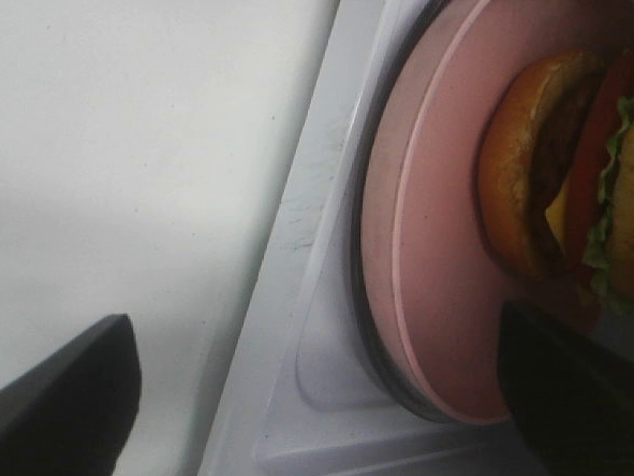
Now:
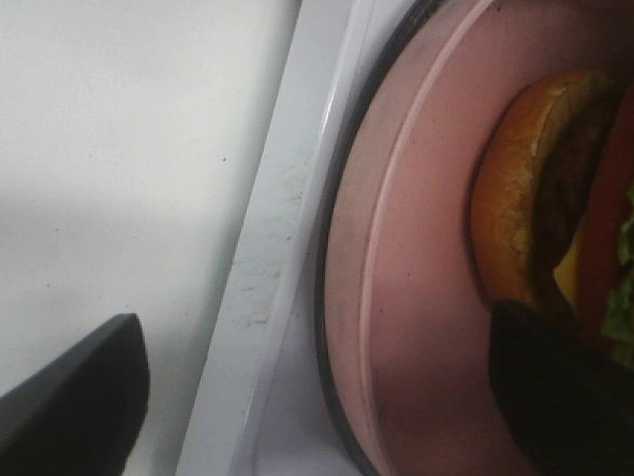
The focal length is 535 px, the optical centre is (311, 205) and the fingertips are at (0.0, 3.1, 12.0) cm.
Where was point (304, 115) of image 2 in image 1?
[346, 77]
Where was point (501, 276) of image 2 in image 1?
[502, 222]
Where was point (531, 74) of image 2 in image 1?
[534, 53]
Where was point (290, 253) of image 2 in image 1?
[332, 190]
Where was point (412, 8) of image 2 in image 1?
out of view
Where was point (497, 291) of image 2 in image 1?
[498, 239]
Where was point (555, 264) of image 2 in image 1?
[546, 206]
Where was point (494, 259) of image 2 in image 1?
[496, 206]
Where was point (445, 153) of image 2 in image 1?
[459, 115]
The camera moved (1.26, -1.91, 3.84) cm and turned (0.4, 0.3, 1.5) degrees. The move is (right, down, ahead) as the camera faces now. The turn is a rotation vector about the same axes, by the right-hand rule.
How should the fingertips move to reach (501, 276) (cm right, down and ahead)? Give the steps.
Match in image 1: (502, 222)
Lens distortion: small
Corrected for the turn = (502, 222) rotated by (-0.4, -0.3, -1.5) degrees = (499, 221)
Parallax in y = 221 - 276 = -55 px
Pixels from centre = 221 - 205 = 16 px
Depth = (focal length × move down - pixels from centre × move ahead) / parallax = (535 × (-1.91) - 16 × 3.84) / (-55) = (-1021.85 - 61.44) / (-55) = -1083.29 / (-55) = 19.7 cm
Right of the camera = (x - centre x) × depth / focal length = (501 - 311) × 19.7 / 535 = 7.0 cm
Down from the camera = (y - centre y) × depth / focal length = (276 - 205) × 19.7 / 535 = 2.6 cm
From the fingertips = (right, down, depth) - fingertips = (7.0, 2.6, 19.7) - (0.0, 3.1, 12.0) = (7.0, -0.5, 7.7) cm
Would the fingertips close on that exact spot? no
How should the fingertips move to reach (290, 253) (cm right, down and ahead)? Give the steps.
Match in image 1: (332, 190)
Lens distortion: small
Corrected for the turn = (332, 190) rotated by (-0.4, -0.3, -1.5) degrees = (329, 193)
Parallax in y = 193 - 253 = -60 px
Pixels from centre = 193 - 205 = -12 px
Depth = (focal length × move down - pixels from centre × move ahead) / parallax = (535 × (-1.91) - (-12) × 3.84) / (-60) = (-1021.85 - (-46.08)) / (-60) = -975.77 / (-60) = 16.3 cm
Right of the camera = (x - centre x) × depth / focal length = (290 - 311) × 16.3 / 535 = -0.6 cm
Down from the camera = (y - centre y) × depth / focal length = (253 - 205) × 16.3 / 535 = 1.5 cm
From the fingertips = (right, down, depth) - fingertips = (-0.6, 1.5, 16.3) - (0.0, 3.1, 12.0) = (-0.6, -1.6, 4.3) cm
Would the fingertips close on that exact spot? no
